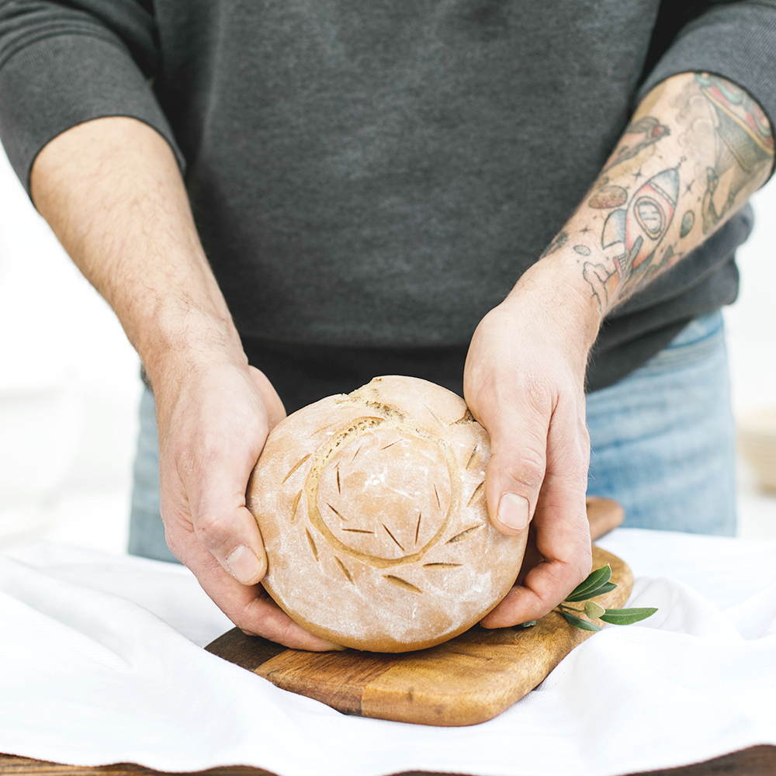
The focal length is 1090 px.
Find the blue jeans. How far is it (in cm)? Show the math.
Position in the image: (627, 447)
Edges: (133, 493), (729, 428)
Size in the image = √((729 − 133)² + (493 − 428)²) = 600 px
Physical size ≈ 53.4 cm
Distance from the camera = focal length × physical size ÷ size in the image = 1090 × 53.4 ÷ 600 = 97.0 cm
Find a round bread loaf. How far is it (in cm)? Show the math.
Position in the image: (380, 518)
Edges: (338, 395), (427, 646)
Size in the image = √((427 − 338)² + (646 − 395)²) = 266 px
Physical size ≈ 15.9 cm
Distance from the camera = focal length × physical size ÷ size in the image = 1090 × 15.9 ÷ 266 = 65.2 cm
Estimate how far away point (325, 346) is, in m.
0.943
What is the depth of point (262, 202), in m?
0.926
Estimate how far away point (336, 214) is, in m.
0.914
